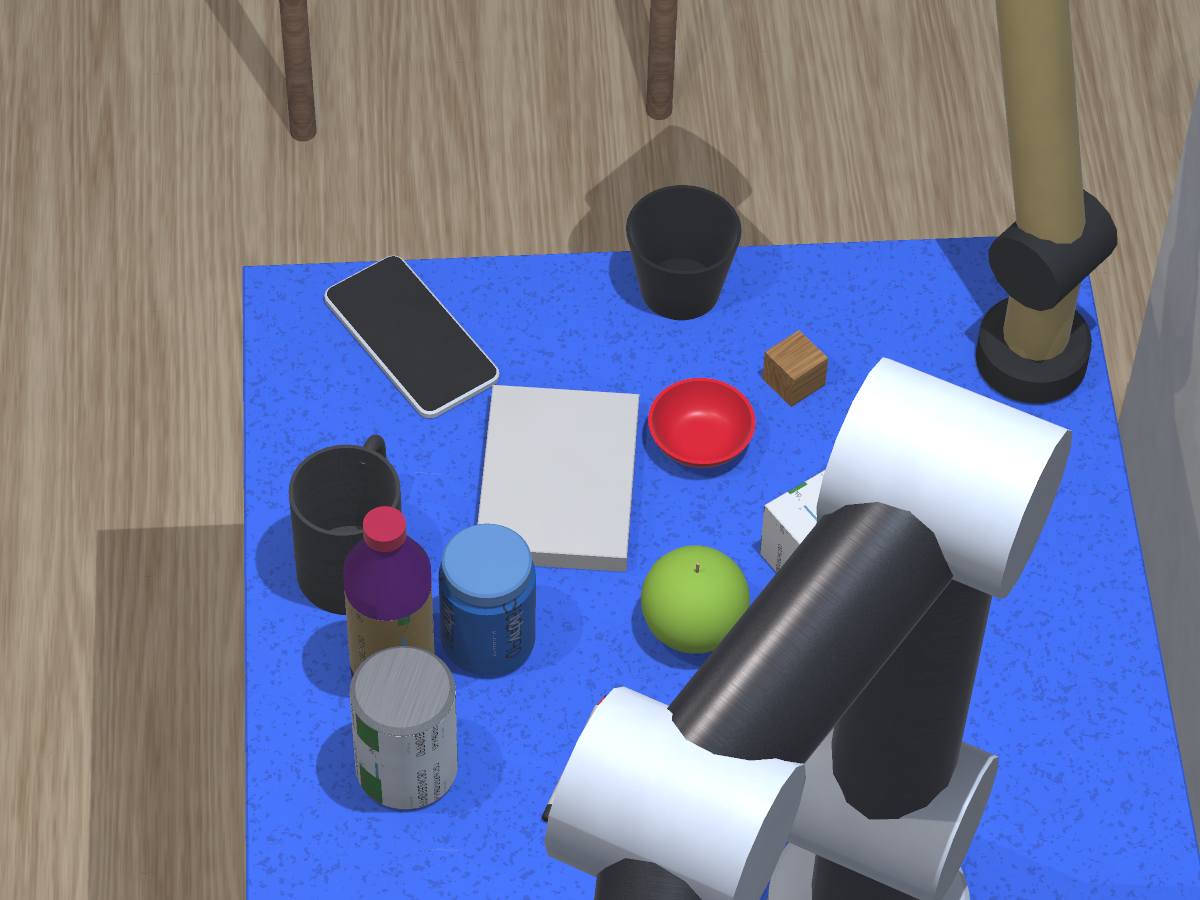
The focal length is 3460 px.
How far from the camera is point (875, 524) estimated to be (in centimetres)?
198.1

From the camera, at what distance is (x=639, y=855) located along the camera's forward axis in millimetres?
1952

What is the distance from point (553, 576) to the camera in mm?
2607

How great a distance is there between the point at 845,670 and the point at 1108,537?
708mm

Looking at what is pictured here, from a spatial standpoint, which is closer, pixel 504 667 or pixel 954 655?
pixel 954 655

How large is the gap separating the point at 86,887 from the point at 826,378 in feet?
2.92

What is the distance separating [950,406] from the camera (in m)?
1.99

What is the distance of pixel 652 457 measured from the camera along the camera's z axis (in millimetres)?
2674

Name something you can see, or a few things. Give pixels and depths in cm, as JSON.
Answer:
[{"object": "bottle", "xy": [387, 589], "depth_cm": 242.6}, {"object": "box", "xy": [562, 473], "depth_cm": 263.9}]

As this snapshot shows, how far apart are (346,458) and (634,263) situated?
1.026 ft

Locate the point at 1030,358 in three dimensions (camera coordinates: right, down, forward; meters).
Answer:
(0.335, -0.071, 2.692)

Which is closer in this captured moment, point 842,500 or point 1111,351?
point 842,500

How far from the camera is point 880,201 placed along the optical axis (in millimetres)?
3627

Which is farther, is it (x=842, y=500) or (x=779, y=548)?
(x=779, y=548)

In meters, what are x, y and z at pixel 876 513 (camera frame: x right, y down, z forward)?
(0.159, 0.036, 1.983)

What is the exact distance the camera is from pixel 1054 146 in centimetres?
251.8

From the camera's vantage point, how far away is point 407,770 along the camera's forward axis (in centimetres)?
243.8

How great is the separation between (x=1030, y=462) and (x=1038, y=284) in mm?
651
